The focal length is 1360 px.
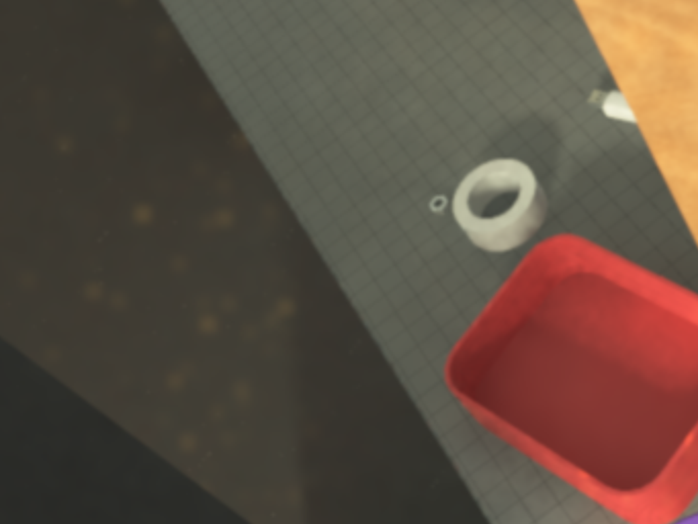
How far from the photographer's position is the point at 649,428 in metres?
0.642

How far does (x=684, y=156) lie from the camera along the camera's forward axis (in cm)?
27.5

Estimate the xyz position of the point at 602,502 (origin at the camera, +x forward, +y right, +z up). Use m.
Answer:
(0.629, 0.119, -0.112)

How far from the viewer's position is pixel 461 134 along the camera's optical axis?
0.812m

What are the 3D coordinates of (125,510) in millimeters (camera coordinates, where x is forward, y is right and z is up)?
(1259, -201, -226)

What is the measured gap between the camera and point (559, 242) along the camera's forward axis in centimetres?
69.1

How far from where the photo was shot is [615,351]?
674 mm

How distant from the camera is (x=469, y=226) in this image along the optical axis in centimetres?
74.3

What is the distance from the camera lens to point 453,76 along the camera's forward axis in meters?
0.842

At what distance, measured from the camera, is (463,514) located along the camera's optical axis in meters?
1.670
